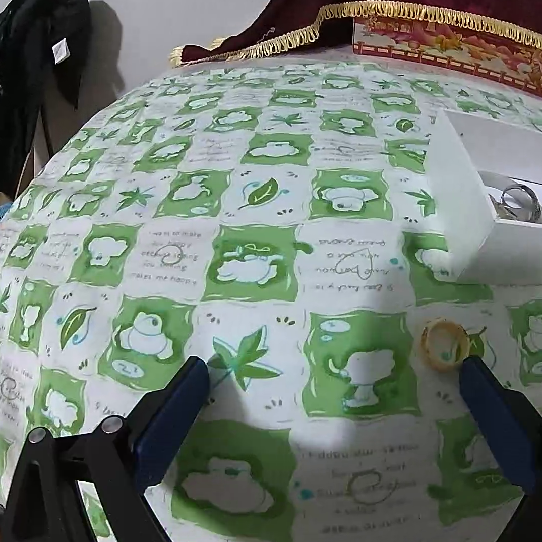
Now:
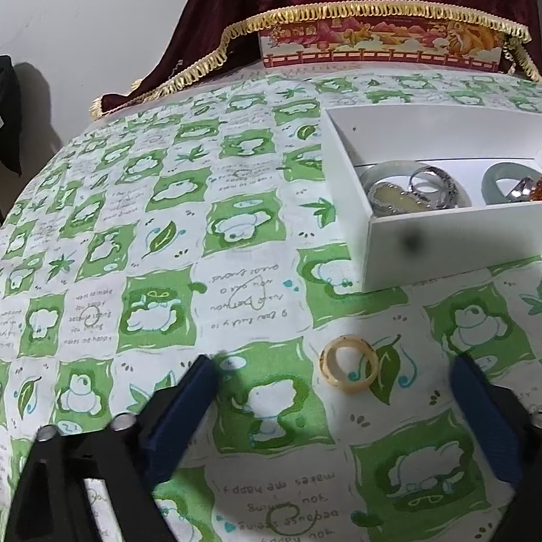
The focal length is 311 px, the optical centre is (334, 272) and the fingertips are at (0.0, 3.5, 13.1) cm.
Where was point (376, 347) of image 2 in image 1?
[468, 333]
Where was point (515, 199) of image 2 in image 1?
out of view
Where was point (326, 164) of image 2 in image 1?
[431, 160]
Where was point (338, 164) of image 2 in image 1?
[456, 163]
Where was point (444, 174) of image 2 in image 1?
[533, 195]
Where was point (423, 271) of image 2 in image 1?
[511, 275]
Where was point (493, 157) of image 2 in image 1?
out of view
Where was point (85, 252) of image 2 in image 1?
[167, 190]
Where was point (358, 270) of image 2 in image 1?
[457, 262]
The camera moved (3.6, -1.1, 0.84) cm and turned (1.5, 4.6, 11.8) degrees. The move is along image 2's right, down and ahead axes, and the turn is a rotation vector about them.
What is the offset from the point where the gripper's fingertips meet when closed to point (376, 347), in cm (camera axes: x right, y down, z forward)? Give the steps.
In image 1: (468, 333)
Lens distortion: too large to triangulate
Depth by eye ≈ 12.2 cm
Right of the camera = (x - centre x) × depth / focal length = (376 - 334) × 12.2 / 311 = 1.6 cm
Down from the camera = (y - centre y) × depth / focal length = (347 - 272) × 12.2 / 311 = 2.9 cm
From the fingertips = (right, down, depth) - fingertips = (1.6, 2.9, 12.2) - (0.0, 3.5, 13.1) = (1.6, -0.6, -0.9) cm
Between the fingers? yes
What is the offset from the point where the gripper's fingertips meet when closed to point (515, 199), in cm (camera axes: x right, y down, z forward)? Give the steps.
In image 1: out of view, so can't triangulate
Depth by eye ≈ 16.5 cm
Right of the camera ≈ 11.2 cm
Down from the camera ≈ -4.5 cm
From the fingertips = (right, down, depth) - fingertips = (11.2, -4.5, 16.5) - (0.0, 3.5, 13.1) = (11.2, -8.0, 3.4) cm
Between the fingers? no
